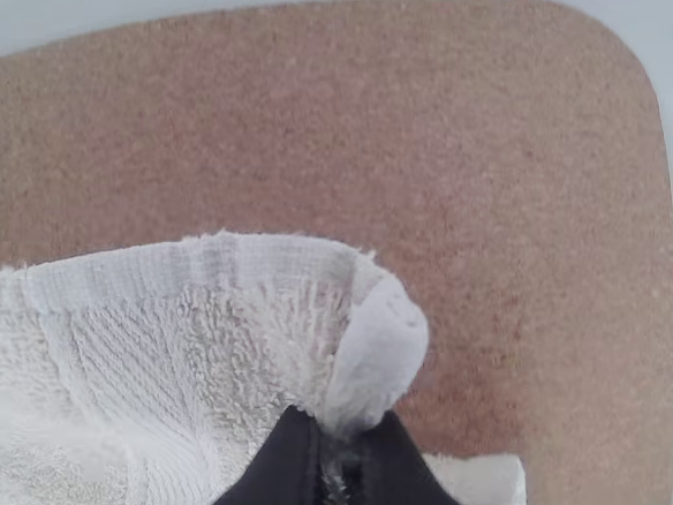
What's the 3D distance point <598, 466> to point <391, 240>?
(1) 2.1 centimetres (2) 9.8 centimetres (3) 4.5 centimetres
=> 2
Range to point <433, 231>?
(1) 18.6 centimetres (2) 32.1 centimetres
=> 1
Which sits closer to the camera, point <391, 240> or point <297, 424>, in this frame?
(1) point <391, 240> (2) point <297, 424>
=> 2
